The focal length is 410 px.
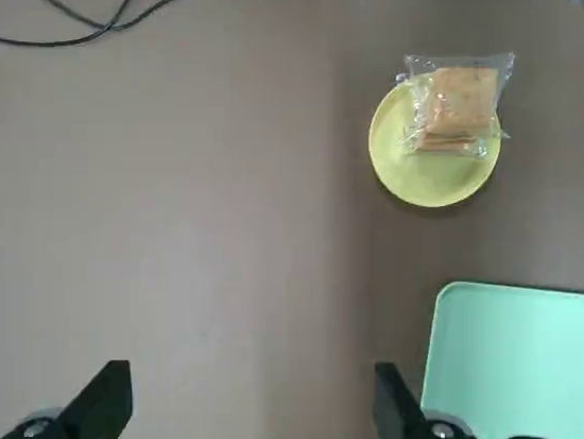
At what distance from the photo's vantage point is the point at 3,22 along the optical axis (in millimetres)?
580

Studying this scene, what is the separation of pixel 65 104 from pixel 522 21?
2.194 ft

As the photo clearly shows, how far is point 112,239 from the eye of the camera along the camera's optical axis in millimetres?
600

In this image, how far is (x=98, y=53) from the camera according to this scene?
58.7 cm

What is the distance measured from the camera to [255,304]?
0.611 m

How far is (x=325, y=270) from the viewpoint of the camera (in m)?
0.612

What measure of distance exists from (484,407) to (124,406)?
2.126ft

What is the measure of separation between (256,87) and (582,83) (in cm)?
47.0

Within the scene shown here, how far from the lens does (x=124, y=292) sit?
60.4cm

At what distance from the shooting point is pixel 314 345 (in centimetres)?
61.7

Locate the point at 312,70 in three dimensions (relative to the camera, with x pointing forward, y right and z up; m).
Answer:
(0.599, 0.029, 0.213)

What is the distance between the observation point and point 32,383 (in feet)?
1.986

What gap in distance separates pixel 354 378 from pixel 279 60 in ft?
1.588

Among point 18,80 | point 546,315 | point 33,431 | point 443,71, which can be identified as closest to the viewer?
point 33,431

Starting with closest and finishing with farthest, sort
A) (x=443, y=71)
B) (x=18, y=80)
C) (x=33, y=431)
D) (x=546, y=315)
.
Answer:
(x=33, y=431), (x=443, y=71), (x=18, y=80), (x=546, y=315)

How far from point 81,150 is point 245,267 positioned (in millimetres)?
295

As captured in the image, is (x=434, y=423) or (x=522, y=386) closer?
(x=434, y=423)

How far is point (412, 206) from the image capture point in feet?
2.014

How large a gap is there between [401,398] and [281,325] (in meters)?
0.515

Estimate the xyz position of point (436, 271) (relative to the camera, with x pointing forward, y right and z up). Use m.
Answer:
(0.618, 0.215, -0.078)

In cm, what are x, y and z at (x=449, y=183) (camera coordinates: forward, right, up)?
(60.9, 22.9, 5.2)

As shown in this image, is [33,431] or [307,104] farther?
[307,104]

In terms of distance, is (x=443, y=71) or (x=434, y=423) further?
(x=443, y=71)
